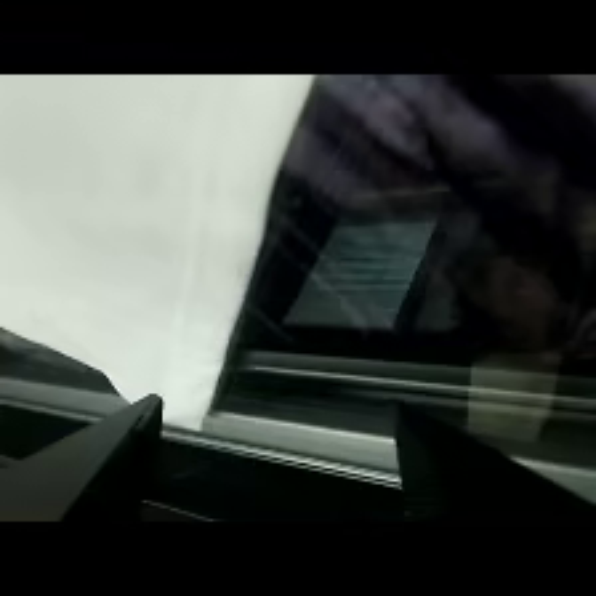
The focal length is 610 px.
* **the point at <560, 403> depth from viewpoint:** 19.1 cm
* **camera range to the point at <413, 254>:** 17.1 cm
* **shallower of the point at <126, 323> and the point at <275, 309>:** The point at <275, 309>
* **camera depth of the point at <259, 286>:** 21.1 cm
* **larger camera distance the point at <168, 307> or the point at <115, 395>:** The point at <115, 395>
